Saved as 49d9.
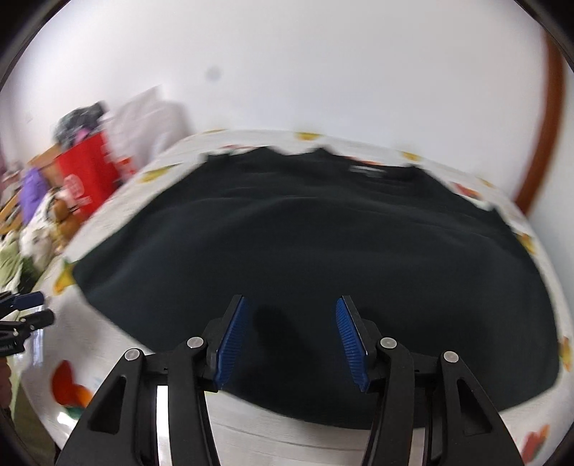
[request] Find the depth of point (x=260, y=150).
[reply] 35.3 cm.
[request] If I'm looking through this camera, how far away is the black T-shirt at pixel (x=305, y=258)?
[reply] 19.4 cm.
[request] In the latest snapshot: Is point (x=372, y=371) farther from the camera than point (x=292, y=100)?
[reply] Nope.
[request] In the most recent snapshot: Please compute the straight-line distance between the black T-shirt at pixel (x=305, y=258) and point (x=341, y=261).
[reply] 3.3 cm.
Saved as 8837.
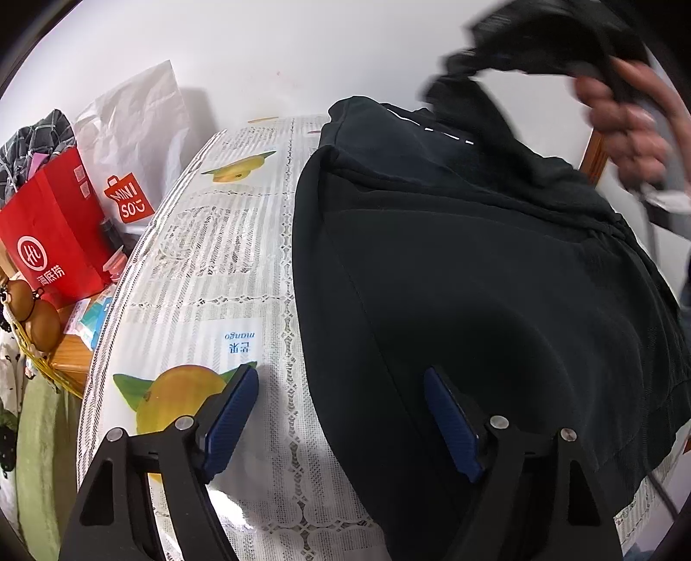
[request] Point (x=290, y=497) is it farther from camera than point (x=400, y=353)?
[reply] Nope.
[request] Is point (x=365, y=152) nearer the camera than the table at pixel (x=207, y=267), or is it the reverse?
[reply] The table at pixel (x=207, y=267).
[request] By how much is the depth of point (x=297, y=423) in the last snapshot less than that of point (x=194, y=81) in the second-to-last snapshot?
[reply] 34.3 cm.
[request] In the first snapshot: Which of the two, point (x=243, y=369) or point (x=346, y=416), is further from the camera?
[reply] Point (x=243, y=369).
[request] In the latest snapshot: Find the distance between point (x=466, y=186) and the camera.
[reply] 22.4 cm.
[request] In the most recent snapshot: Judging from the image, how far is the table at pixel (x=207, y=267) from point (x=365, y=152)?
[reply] 18.4 cm.
